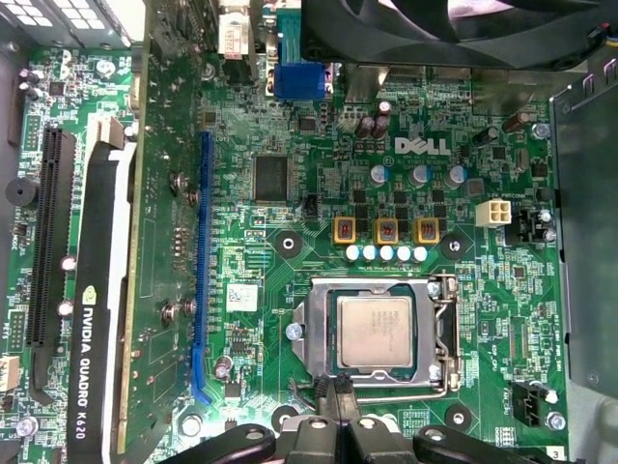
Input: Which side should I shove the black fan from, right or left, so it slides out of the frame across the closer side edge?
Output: Left
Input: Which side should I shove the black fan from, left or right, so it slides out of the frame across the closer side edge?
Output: Left
